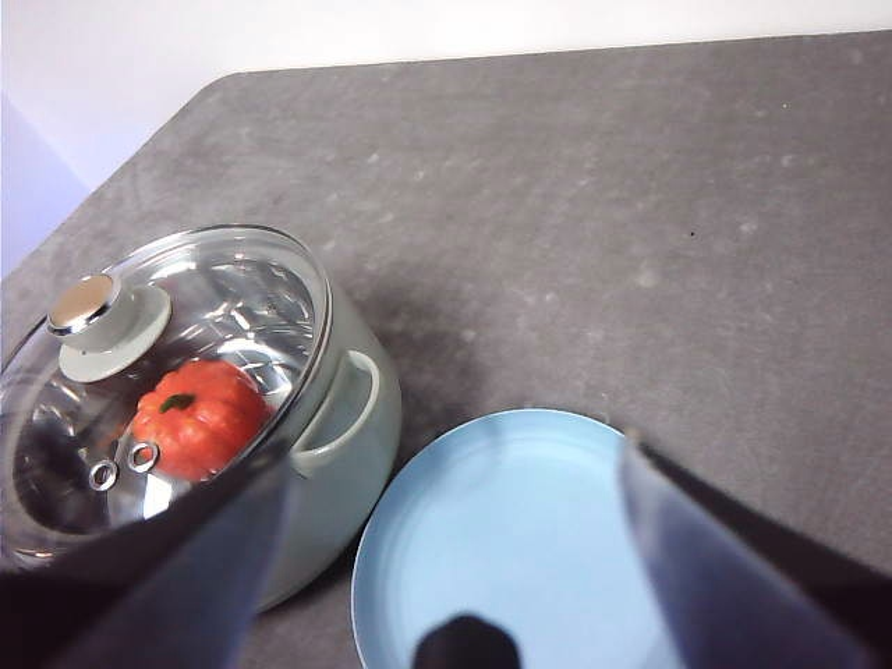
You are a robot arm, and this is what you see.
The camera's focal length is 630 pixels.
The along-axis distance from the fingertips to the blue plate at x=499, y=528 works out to 207 mm.
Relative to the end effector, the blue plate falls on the right.
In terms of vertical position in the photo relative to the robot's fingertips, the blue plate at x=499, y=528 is further down.
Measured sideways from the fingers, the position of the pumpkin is 153 mm to the left.
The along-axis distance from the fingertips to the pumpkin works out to 226 mm.
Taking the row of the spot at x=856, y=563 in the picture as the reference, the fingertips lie above it.
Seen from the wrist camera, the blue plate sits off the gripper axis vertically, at 185 mm down.
